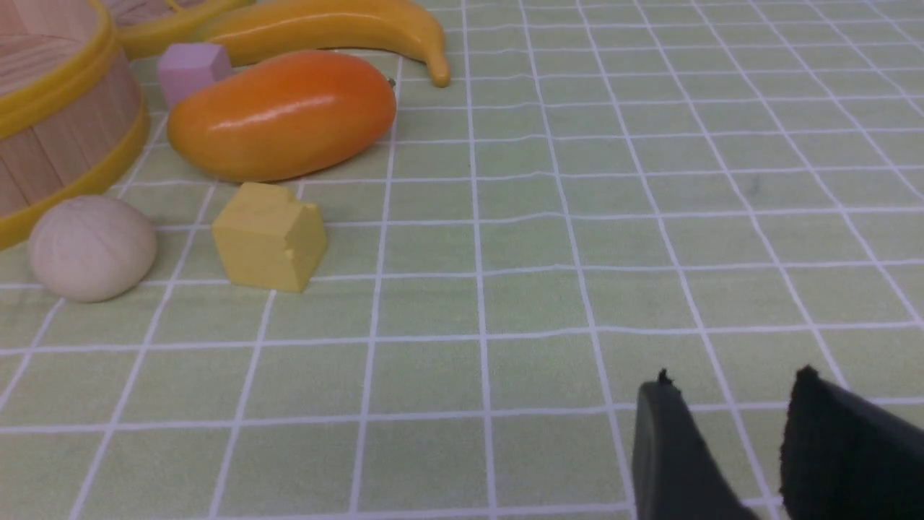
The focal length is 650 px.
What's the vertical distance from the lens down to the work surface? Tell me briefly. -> The camera is at 21.9 cm.
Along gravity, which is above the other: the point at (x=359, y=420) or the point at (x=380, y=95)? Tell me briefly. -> It's the point at (x=380, y=95).
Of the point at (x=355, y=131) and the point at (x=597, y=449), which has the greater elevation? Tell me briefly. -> It's the point at (x=355, y=131).
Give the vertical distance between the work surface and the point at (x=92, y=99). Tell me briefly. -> Its height is 4.7 cm.
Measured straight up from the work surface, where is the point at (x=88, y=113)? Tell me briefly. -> It's 4.1 cm up.
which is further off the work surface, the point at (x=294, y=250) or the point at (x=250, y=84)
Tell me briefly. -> The point at (x=250, y=84) is higher.
